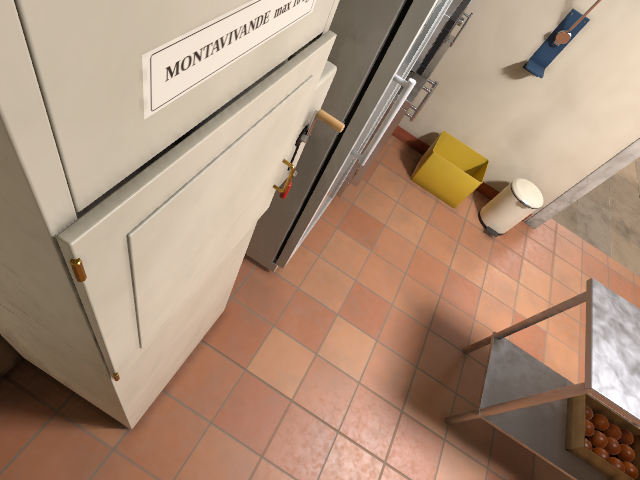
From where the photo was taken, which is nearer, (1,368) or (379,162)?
(1,368)

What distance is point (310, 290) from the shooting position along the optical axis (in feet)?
6.727

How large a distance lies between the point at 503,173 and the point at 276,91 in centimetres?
266.0

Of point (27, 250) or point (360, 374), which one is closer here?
point (27, 250)

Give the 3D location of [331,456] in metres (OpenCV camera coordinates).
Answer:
(0.050, 0.935, 1.658)

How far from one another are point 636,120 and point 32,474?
3345 mm

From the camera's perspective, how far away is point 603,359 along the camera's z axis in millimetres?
1318

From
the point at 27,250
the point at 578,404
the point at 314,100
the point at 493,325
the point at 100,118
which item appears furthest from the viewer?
the point at 493,325

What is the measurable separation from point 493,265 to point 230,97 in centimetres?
252.5

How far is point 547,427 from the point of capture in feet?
5.866

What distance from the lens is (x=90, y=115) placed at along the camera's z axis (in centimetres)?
30.6

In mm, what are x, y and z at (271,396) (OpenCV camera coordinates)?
(-215, 694, 1703)

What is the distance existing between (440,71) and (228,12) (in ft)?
8.227

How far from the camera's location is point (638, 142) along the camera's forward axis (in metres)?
2.313

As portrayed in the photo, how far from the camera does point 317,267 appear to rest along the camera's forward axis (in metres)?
2.142

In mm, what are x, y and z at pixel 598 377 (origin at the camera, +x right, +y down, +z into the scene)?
(919, 454, 1267)

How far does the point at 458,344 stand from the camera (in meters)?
2.194

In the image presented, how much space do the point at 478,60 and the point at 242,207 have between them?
2.229m

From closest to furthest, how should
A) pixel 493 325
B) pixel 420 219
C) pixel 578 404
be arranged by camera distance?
pixel 578 404 < pixel 493 325 < pixel 420 219

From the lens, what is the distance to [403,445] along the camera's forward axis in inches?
70.40

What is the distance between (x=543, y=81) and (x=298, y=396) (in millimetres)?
2293

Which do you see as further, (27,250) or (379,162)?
(379,162)

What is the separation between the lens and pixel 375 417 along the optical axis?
1.812 metres
